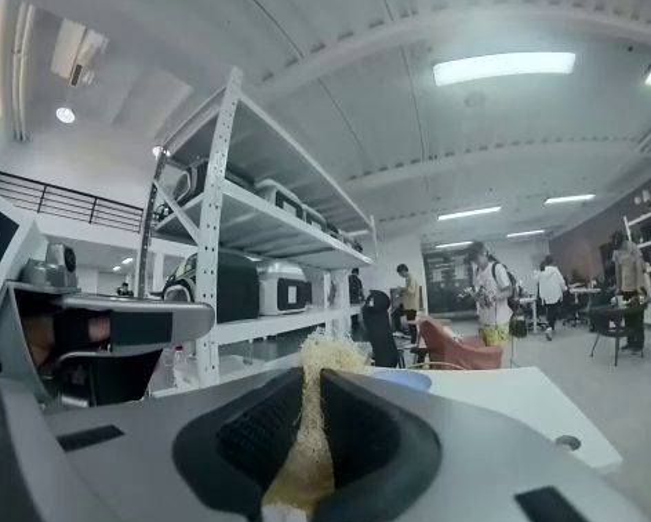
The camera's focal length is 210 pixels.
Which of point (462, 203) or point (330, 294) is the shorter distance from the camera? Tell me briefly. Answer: Going with point (330, 294).
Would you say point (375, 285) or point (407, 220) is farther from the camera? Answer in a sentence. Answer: Point (375, 285) is more distant.
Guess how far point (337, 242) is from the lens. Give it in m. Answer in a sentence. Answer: It's roughly 1.27m from the lens.
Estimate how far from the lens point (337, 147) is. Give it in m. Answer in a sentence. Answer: It's 2.41m away.
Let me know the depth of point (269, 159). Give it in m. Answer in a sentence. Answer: The depth is 1.06m.
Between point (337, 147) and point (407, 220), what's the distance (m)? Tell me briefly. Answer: Around 2.92m.
